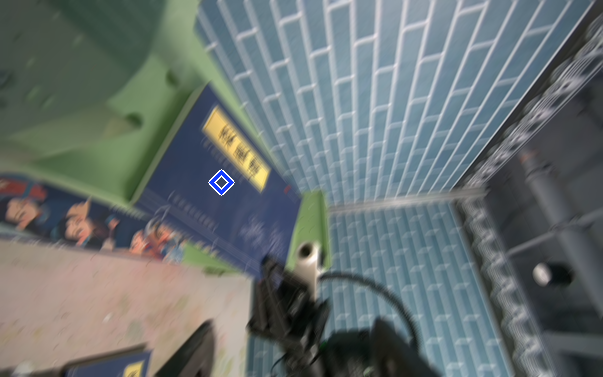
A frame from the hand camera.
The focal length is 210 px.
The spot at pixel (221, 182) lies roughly 13.8 cm from the fingertips.
